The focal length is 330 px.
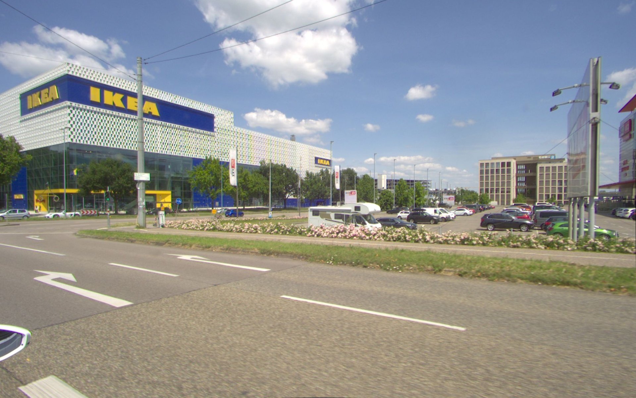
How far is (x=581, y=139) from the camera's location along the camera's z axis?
12.3 meters

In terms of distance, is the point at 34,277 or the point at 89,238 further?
the point at 89,238

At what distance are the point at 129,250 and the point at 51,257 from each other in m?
2.20

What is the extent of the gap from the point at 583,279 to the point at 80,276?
10.4 m

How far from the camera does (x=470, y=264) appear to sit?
25.8ft

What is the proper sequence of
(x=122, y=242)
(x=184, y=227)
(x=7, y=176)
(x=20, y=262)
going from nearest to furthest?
(x=20, y=262) → (x=122, y=242) → (x=184, y=227) → (x=7, y=176)

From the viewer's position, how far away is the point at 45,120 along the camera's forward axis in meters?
79.5

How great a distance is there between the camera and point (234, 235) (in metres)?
16.1

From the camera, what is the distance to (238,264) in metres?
8.78

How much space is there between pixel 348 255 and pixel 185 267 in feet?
14.2

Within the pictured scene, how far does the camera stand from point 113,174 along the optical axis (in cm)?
6196

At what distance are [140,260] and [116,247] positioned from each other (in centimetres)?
429

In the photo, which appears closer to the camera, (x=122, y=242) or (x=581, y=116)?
(x=581, y=116)

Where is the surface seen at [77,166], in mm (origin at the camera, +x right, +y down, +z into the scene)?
(-45735, -7022, 61793)

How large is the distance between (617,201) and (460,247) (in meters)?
82.2

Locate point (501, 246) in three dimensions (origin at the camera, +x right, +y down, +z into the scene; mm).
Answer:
(6548, 1417, 11644)

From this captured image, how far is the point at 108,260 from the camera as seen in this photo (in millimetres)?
9361

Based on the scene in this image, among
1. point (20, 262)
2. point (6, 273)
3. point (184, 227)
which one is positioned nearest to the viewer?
point (6, 273)

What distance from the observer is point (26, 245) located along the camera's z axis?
13.2 m

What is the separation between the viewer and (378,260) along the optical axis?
8.59 meters

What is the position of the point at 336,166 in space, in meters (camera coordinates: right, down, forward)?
(4.22, -8.46, 75.00)

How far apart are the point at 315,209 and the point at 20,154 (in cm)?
6153

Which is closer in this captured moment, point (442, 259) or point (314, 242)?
point (442, 259)
